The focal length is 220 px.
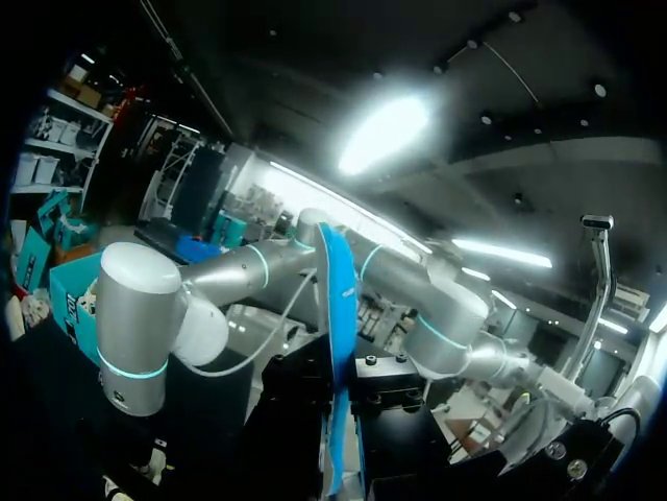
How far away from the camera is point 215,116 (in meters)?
4.202

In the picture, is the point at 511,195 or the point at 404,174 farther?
the point at 404,174

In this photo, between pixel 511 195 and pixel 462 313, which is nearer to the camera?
pixel 462 313

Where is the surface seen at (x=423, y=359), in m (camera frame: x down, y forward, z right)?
(0.200, 0.377, 0.164)

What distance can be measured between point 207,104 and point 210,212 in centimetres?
437.6

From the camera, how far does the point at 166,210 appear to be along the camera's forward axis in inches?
131.52

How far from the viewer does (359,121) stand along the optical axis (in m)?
3.032

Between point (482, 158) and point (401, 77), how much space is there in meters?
1.390

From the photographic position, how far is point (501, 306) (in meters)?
5.015

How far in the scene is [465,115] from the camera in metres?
1.882

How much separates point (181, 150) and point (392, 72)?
14.441 feet

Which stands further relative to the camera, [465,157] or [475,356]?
[465,157]

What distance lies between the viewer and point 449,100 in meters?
1.811

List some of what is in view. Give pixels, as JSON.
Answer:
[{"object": "insole", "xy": [336, 312]}]

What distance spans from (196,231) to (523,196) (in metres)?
4.258

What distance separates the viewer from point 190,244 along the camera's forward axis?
1320 millimetres

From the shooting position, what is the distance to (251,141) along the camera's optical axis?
16.545 feet

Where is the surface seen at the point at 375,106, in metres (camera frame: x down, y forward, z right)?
(-2.102, 2.542, 0.501)
